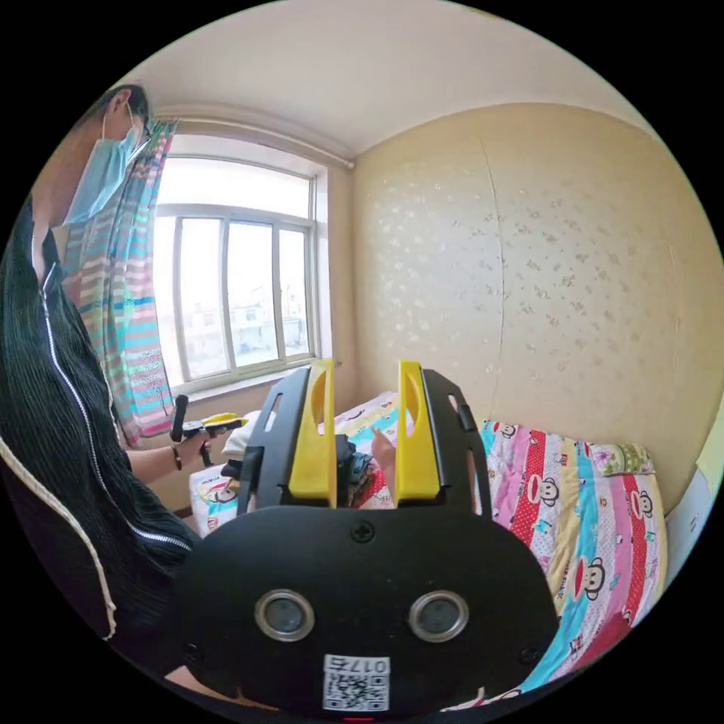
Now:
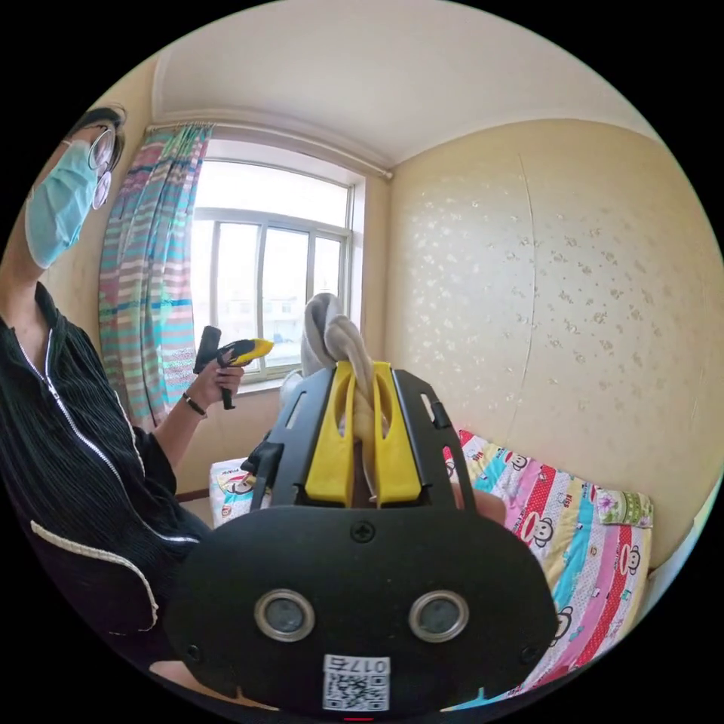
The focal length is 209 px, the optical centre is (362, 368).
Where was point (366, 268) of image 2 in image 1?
[332, 257]
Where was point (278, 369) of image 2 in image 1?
[250, 367]
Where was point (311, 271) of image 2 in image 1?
[276, 263]
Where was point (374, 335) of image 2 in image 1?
[345, 324]
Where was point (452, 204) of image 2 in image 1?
[415, 188]
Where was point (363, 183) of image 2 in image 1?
[325, 174]
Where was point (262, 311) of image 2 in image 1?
[228, 308]
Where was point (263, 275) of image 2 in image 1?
[227, 270]
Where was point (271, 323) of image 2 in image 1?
[237, 320]
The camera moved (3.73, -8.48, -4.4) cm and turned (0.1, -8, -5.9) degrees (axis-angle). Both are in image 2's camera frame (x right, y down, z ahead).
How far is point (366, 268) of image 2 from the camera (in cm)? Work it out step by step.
Match in image 1: (332, 257)
Lens distortion: too large to triangulate
Depth by eye ~ 163.5 cm
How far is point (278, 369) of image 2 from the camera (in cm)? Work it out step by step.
Match in image 1: (250, 367)
Lens distortion: too large to triangulate
Depth by eye ~ 156.7 cm
